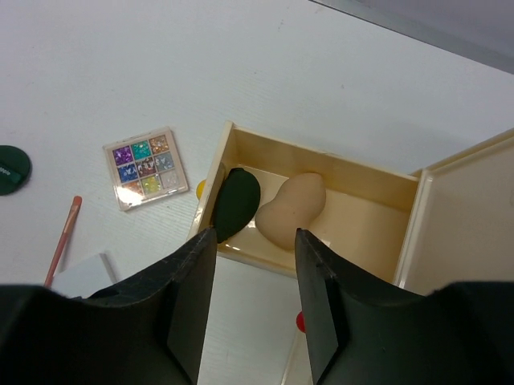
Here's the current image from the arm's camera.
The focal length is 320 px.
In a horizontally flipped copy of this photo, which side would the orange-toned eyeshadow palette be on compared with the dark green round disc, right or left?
left
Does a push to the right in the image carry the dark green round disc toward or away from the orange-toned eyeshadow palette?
toward
